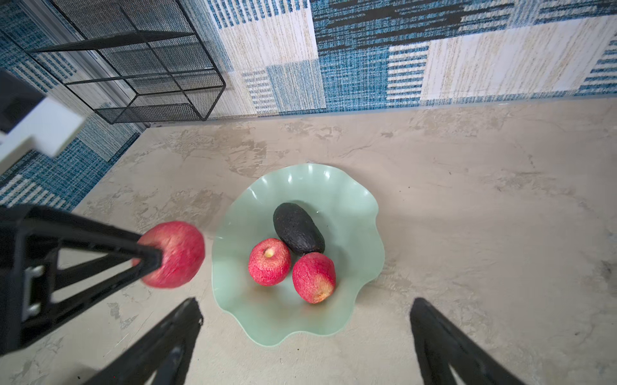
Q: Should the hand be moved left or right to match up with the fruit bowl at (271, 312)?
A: Left.
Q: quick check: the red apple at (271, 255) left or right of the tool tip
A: Left.
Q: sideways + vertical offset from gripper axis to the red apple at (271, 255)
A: Left: 4.1 centimeters and down: 11.0 centimeters.
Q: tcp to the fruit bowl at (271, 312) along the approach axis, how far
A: 10.9 centimeters.
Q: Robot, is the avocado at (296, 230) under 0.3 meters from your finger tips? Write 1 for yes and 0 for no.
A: 1
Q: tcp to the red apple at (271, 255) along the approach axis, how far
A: 15.3 centimeters.
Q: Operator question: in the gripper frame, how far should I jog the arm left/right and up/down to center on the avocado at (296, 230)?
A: Left: 0.9 centimeters and down: 9.1 centimeters.
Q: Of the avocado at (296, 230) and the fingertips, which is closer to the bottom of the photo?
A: The fingertips.
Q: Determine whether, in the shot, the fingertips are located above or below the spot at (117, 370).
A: Above.
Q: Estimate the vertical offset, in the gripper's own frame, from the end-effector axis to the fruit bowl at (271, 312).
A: Down: 15.1 centimeters.
